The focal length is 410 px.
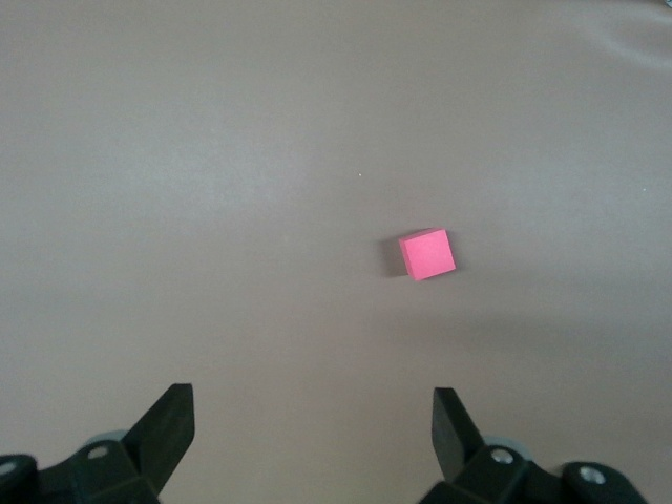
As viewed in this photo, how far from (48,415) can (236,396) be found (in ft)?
1.02

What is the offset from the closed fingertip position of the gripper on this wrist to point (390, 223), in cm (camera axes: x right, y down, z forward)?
(8.8, -11.3, 46.1)

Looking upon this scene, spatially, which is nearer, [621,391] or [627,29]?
[627,29]

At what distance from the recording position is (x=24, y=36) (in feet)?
1.99

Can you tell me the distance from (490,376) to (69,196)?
2.360 feet

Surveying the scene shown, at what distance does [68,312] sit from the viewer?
64.4 centimetres

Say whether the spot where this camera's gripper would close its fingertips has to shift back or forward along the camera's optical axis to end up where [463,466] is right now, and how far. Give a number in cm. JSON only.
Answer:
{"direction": "back", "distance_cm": 4.9}

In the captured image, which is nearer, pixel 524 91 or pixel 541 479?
pixel 541 479

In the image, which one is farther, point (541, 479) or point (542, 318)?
point (542, 318)

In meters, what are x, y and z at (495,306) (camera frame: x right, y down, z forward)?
(0.244, 0.078, 0.636)

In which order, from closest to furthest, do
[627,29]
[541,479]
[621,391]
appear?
[541,479], [627,29], [621,391]

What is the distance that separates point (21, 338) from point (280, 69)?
0.59 meters

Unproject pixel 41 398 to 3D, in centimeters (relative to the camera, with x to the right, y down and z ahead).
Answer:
(-48.6, 23.2, 65.8)

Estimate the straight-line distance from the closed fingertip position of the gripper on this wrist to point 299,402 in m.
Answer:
0.52

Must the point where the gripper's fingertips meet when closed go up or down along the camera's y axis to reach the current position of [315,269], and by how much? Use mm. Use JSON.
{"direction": "up", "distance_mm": 42}

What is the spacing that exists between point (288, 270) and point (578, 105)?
0.50 metres

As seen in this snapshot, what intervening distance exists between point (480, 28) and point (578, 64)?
15.5 centimetres

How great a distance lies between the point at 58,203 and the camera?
0.63 meters

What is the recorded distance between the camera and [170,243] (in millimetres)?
632

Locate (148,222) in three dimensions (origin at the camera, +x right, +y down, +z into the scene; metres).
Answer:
(-0.296, -0.054, 0.629)

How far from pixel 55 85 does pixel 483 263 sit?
70.8 cm

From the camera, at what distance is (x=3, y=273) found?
63.9cm

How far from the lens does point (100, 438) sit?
2.179 ft

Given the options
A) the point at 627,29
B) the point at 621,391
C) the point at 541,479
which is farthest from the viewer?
the point at 621,391

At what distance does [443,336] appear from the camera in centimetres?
64.1

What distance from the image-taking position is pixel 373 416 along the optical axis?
655mm

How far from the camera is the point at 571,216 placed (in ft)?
2.04
